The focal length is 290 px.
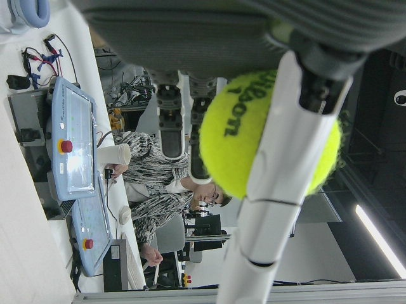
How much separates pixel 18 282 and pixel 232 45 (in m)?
0.619

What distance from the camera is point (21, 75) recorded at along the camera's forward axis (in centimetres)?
71.0

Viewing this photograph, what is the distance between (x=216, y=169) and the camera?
142 millimetres

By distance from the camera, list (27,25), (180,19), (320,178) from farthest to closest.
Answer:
(27,25) → (320,178) → (180,19)

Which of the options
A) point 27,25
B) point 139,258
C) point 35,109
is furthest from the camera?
point 139,258

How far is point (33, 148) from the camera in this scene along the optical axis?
741 millimetres

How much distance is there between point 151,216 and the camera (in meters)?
1.771

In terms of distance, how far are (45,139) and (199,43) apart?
0.674m

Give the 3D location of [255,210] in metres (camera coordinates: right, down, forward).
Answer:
(0.021, 0.024, 0.119)

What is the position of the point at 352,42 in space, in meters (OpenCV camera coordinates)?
(0.041, -0.030, 0.080)

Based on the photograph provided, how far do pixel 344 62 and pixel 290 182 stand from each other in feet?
0.154

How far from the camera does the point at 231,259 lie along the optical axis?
13.5 centimetres

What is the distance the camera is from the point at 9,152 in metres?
0.532

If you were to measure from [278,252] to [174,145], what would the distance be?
0.121 m

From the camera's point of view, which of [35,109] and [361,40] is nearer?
[361,40]

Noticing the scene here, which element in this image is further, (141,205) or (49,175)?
(141,205)

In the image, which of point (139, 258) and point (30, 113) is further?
point (139, 258)

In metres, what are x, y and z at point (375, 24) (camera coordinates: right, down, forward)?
(0.045, -0.033, 0.076)

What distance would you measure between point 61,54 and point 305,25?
95.4 cm

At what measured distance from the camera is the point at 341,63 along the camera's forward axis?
0.079 metres

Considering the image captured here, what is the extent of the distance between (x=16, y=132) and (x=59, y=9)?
470 mm

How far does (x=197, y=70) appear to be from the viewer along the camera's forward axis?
5.17 inches

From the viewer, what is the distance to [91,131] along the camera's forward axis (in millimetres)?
872
